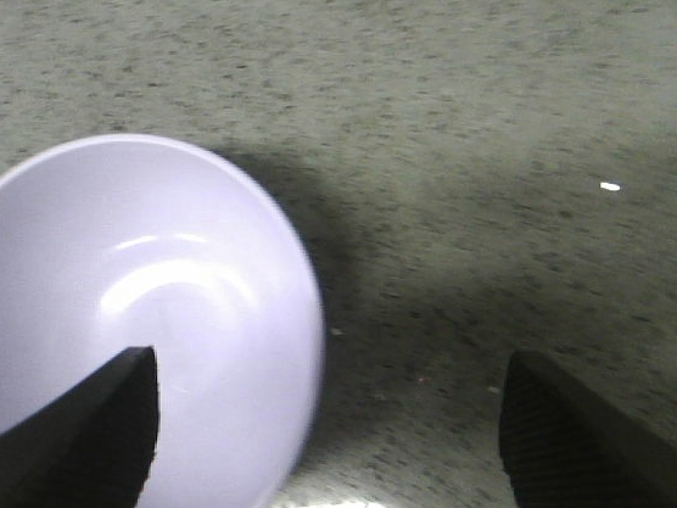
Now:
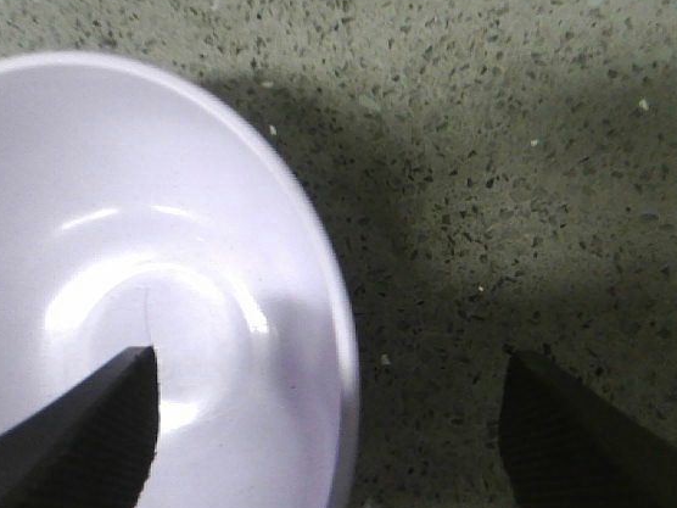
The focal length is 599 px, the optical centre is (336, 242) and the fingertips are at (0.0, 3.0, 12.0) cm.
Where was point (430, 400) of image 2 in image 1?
[370, 355]
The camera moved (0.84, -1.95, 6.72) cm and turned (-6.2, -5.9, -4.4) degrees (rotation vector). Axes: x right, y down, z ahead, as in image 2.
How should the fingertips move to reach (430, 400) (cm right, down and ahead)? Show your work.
In image 1: (370, 355)
Lens distortion: small
With the camera's turn undone = (370, 355) rotated by (6.2, 5.9, 4.4) degrees = (425, 294)
Parallax in y = 294 - 400 = -106 px
Pixels from centre = 294 - 242 = 52 px
Depth = (focal length * move down - pixels from centre * move ahead) / parallax = (599 * (-1.95) - 52 * 6.72) / (-106) = (-1168.05 - 349.44) / (-106) = -1517.49 / (-106) = 14.3 cm
Right of the camera = (x - centre x) * depth / focal length = (430 - 336) * 14.3 / 599 = 2.2 cm
Down from the camera = (y - centre y) * depth / focal length = (400 - 242) * 14.3 / 599 = 3.8 cm
Offset = (right, down, depth) - fingertips = (2.2, 3.8, 14.3) - (0.0, 3.0, 12.0) = (2.2, 0.8, 2.3) cm
Is that point where the fingertips would close? no
